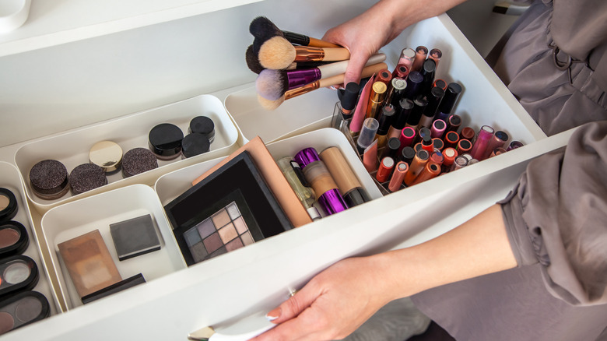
How far off is the makeup brush @ (300, 78) from the spot at pixel (399, 152)? Measure in inches. No need to be exact.
Answer: 6 inches
Find the distance between the makeup brush @ (300, 78) and the camera. Measure in inches. No need to be exact.
Answer: 34 inches
How far does the spot at pixel (85, 86) lie from the point of view of this shot? Measure in inches. No need to be exact.
Answer: 35 inches
dist the spot at pixel (597, 204) to the spot at pixel (85, 86)? Measure in inches. No need to be exact.
Answer: 23 inches
Quick one: depth of the spot at pixel (399, 152)? Measure in inches. No need to be exact.
Answer: 36 inches
How much extra depth does the spot at pixel (378, 108) have over the spot at pixel (597, 204)? Measure in inches. No need to be exact.
Answer: 7 inches
